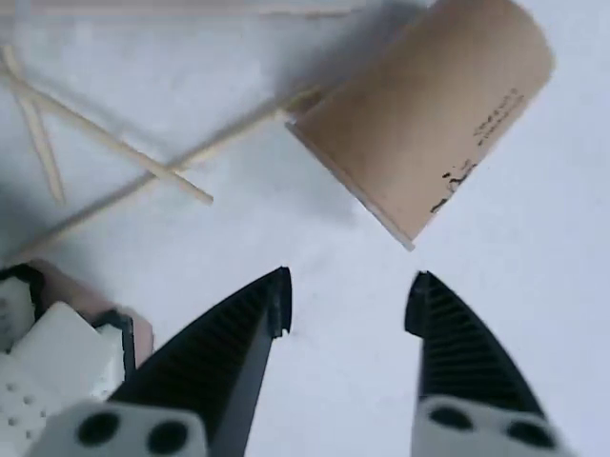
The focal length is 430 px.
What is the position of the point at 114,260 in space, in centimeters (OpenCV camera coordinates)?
(-10.7, 1.7, 23.2)

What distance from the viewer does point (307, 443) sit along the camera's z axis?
0.969 ft

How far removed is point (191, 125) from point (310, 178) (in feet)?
0.21

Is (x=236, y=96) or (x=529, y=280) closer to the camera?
(x=236, y=96)

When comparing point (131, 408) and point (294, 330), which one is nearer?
point (131, 408)

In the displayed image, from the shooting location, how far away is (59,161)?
21.0 centimetres

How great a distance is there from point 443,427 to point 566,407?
0.29 meters

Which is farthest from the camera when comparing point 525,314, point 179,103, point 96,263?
point 525,314

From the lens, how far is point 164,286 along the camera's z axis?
24.0 centimetres

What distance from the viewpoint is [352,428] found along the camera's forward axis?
29.4 cm

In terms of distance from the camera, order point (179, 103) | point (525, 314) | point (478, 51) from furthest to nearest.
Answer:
point (525, 314)
point (179, 103)
point (478, 51)

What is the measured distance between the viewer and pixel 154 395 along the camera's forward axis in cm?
8.5

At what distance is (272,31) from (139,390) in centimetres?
16.5

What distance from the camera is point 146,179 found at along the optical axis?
0.712 ft

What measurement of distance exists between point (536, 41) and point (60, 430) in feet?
0.60

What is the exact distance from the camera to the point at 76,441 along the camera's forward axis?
69 millimetres

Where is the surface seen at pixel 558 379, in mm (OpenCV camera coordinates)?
(164, 102, 291)

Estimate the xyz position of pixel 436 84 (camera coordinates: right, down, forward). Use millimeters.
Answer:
(44, -52, 156)

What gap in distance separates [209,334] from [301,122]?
9.6 cm

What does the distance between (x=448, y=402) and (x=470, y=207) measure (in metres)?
0.17

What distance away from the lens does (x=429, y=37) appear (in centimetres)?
16.0

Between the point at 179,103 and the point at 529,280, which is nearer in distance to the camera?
the point at 179,103

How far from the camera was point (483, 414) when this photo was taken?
0.251 ft
